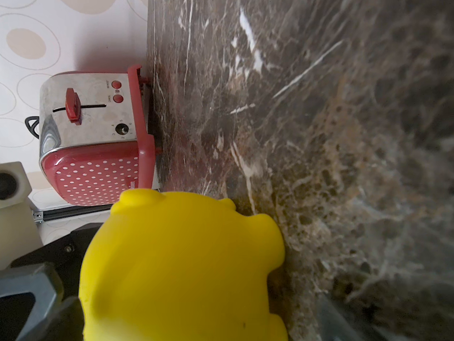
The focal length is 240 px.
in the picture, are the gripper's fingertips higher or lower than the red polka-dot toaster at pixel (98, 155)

lower

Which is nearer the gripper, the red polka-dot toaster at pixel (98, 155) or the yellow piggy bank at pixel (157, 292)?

the yellow piggy bank

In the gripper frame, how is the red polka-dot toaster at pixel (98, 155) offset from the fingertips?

left: 0.162 m, then down: 0.058 m, then forward: 0.281 m

